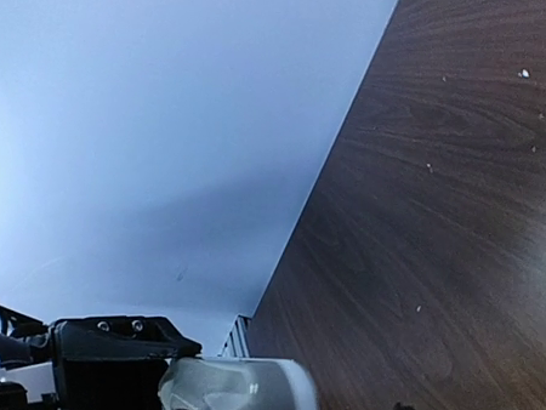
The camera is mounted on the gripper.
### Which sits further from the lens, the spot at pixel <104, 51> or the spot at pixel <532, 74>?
My answer is the spot at pixel <104, 51>.

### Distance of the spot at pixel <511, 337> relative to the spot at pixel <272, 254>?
Somewhere around 54.6 cm.

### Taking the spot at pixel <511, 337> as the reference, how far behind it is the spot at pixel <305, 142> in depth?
Around 47.0 cm, I think.

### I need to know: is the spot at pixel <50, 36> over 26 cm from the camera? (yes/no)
Yes.

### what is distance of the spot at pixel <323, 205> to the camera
Depth: 62.6 cm.

